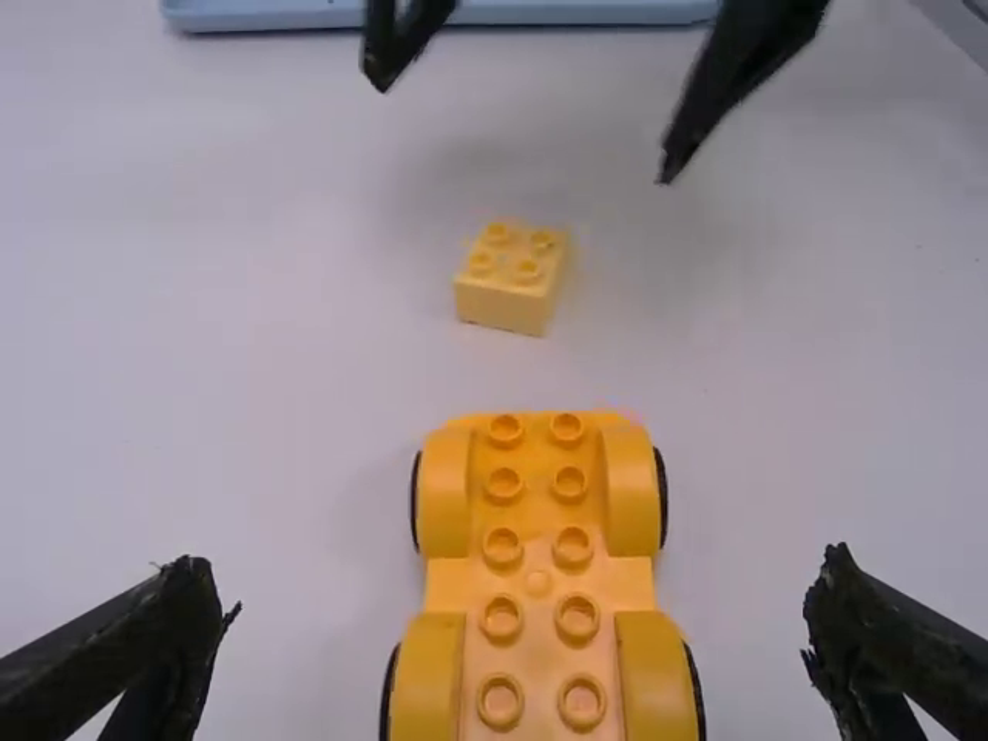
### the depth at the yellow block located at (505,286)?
Looking through the camera, the yellow block located at (505,286) is about 7.8 inches away.

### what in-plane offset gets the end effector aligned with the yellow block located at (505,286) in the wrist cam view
Along its own axes, the gripper should go toward the yellow block located at (505,286) by 0.0 inches left and 0.5 inches up.

